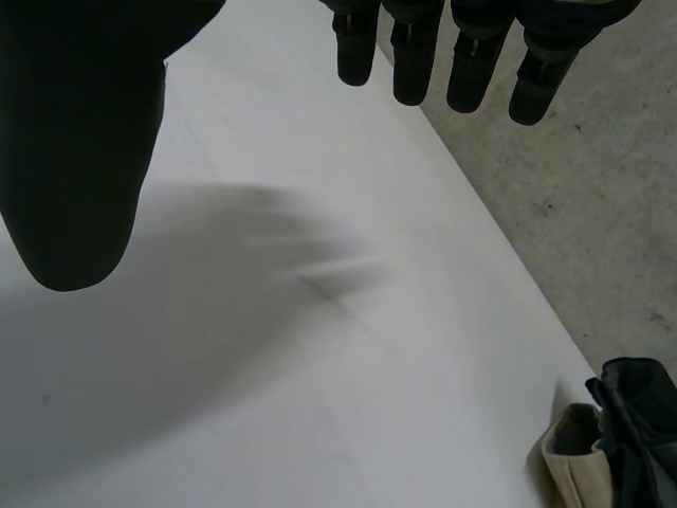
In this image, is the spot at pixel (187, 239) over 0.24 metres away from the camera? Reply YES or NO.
NO

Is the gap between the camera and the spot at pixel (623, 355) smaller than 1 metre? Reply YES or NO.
YES

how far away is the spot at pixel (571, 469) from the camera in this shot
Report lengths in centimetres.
~25.1 centimetres

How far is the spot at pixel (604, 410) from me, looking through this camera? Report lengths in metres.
~0.310 metres

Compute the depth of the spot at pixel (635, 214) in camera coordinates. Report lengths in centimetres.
~56.0 centimetres

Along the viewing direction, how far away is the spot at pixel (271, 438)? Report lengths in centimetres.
~15.8 centimetres

